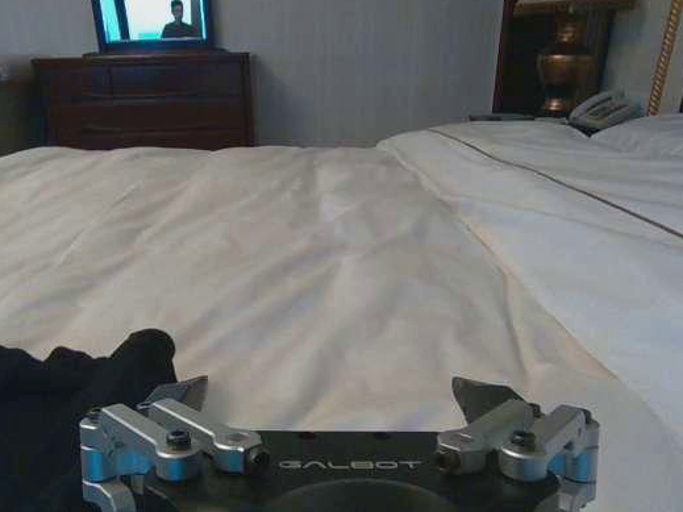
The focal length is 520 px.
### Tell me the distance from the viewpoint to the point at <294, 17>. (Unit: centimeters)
314.1cm

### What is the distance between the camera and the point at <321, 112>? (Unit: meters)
3.358m

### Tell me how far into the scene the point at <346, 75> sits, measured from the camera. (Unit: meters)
3.294m

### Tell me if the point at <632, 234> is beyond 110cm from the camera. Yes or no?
No

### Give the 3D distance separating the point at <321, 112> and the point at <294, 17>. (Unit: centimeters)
58.4cm

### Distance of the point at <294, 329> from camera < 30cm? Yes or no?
No

